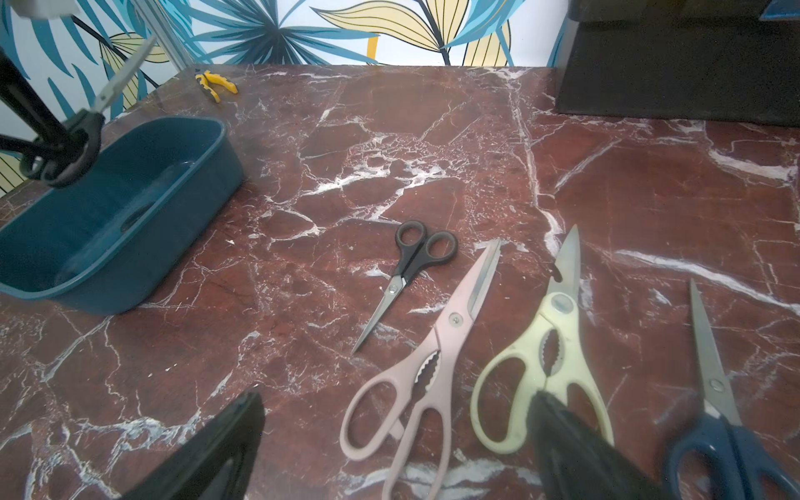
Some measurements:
Left or right: where is the small scissors located at 418,259 relative to the jaws?

right

How far must I translate sideways so my jaws align with the long scissors located at 556,315 (inches)?

right by 4.9 inches

Distance from the jaw tips to the small scissors located at 418,259 along the approach axis (inches)?

6.8 inches

How far must you still advance to be level with the long scissors located at 556,315 (inches)?

4.3 inches

